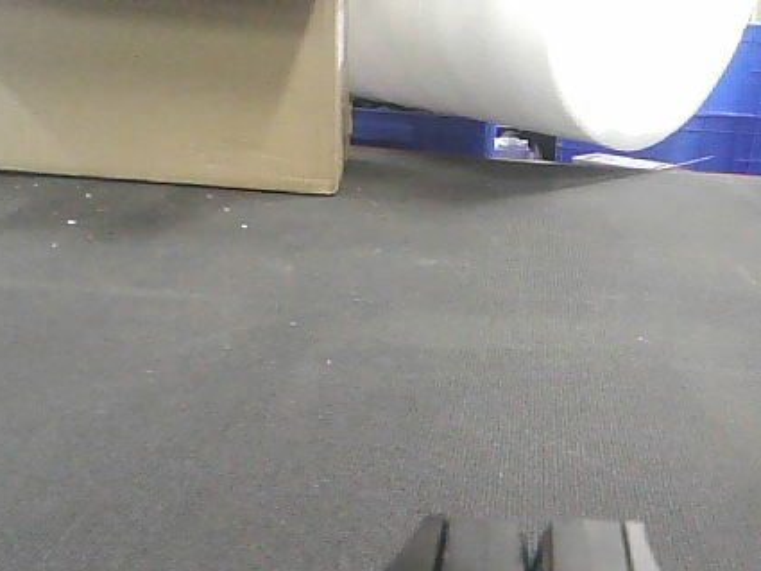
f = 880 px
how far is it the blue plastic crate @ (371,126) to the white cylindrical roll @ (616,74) around 40.9 cm
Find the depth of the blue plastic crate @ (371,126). around 132.6 cm
